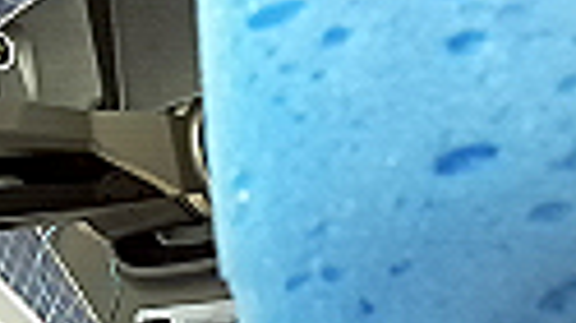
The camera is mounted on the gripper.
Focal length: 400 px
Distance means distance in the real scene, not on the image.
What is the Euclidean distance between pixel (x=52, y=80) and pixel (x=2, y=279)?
760 mm
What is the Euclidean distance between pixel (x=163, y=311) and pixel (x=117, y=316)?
81 mm
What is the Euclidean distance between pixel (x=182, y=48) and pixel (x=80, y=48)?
150 mm
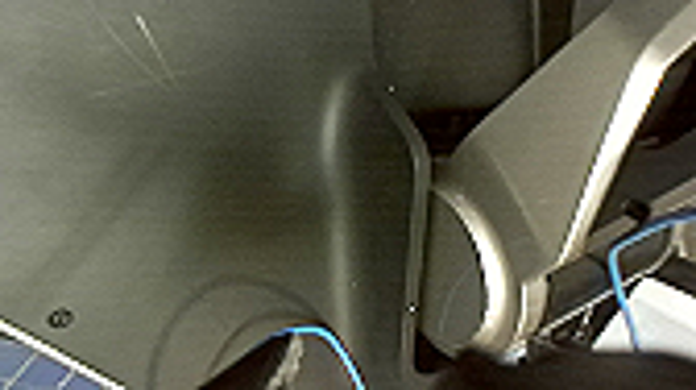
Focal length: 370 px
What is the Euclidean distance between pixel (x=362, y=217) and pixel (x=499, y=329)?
93 mm
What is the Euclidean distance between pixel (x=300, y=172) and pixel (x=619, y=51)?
148 mm
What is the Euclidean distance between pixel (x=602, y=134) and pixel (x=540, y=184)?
32 mm
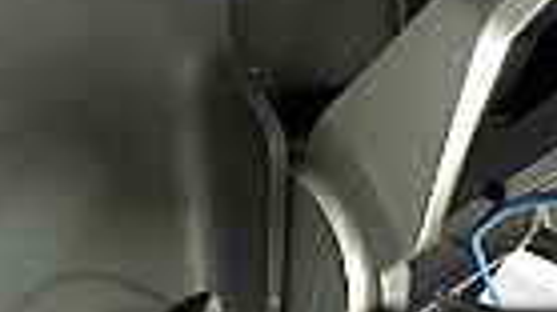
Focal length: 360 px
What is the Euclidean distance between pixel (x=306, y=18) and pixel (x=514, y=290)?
834 mm
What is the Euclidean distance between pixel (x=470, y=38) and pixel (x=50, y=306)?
221 mm
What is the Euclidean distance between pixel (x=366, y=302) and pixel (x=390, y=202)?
50 mm
